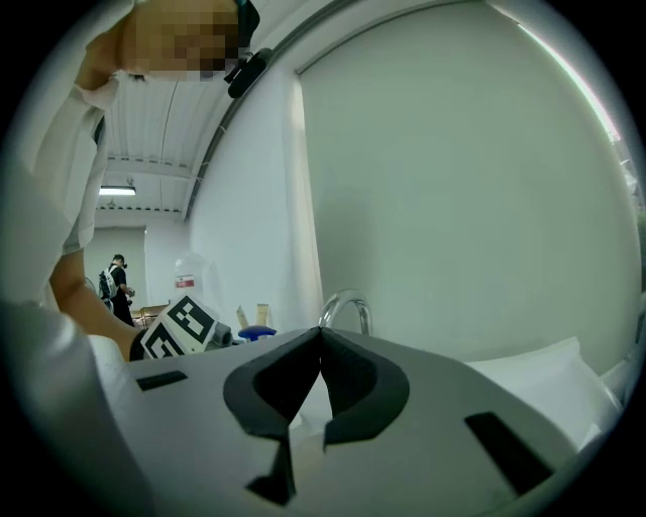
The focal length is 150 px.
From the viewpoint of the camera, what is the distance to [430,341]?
369mm

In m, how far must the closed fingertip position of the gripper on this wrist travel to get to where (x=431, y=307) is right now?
0.427

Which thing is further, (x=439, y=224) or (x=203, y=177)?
(x=203, y=177)

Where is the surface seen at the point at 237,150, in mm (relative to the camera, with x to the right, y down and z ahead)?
(-601, -734, 861)

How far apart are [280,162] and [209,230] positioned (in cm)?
111.6

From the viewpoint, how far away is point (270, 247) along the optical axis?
0.583 meters

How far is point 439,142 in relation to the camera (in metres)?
0.335

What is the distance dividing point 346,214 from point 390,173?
0.206 meters

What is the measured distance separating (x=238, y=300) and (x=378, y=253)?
0.788 metres

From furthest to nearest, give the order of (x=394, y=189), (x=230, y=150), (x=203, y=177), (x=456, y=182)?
(x=203, y=177), (x=230, y=150), (x=394, y=189), (x=456, y=182)

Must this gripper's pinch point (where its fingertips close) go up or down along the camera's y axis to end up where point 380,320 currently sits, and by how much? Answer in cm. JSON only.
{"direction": "down", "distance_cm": 16.4}

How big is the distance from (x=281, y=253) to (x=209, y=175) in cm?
174.6

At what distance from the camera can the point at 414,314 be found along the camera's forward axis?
405 mm

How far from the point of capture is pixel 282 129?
0.546m

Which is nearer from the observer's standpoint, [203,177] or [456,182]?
[456,182]

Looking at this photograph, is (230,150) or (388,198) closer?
(388,198)

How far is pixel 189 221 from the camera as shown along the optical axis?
239.6cm

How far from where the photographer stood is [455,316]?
331 millimetres

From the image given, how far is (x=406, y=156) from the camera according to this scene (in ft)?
1.326

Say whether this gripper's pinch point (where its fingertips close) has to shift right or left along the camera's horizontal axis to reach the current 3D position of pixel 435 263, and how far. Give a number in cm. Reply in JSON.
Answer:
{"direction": "right", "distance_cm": 32.0}

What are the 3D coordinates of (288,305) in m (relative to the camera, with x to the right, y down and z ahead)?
(-0.127, 0.177, 0.524)

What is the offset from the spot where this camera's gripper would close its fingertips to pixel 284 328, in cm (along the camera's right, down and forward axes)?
(-14.5, 22.7, 43.8)

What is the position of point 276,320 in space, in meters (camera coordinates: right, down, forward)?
(-0.192, 0.261, 0.575)

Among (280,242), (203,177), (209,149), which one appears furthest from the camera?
(203,177)

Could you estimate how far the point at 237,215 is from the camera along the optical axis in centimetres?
78.7

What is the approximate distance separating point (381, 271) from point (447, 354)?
0.339 metres

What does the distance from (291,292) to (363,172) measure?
496 millimetres
